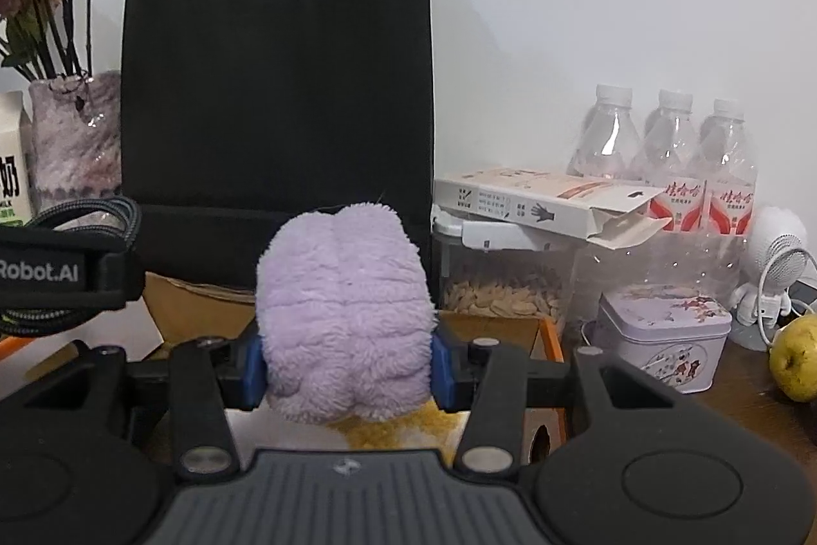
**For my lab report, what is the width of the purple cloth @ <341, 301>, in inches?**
1.8 inches

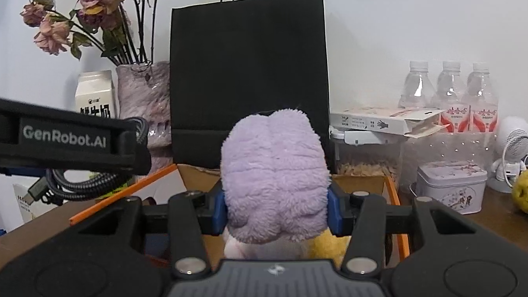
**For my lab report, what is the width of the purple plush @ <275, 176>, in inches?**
1.8 inches

